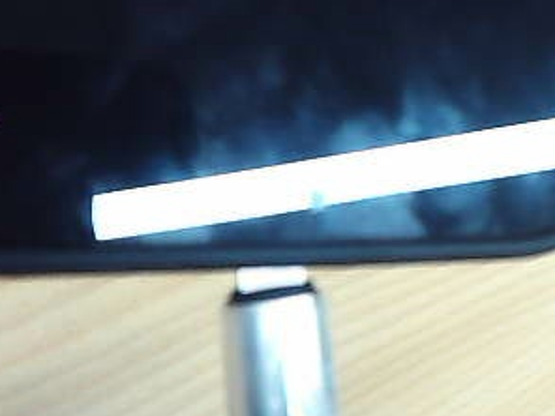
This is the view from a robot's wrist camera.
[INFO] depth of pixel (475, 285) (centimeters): 23
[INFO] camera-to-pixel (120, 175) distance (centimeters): 7
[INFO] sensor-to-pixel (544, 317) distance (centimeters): 24
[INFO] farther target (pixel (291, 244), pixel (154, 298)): pixel (154, 298)
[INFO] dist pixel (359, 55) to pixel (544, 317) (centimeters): 18
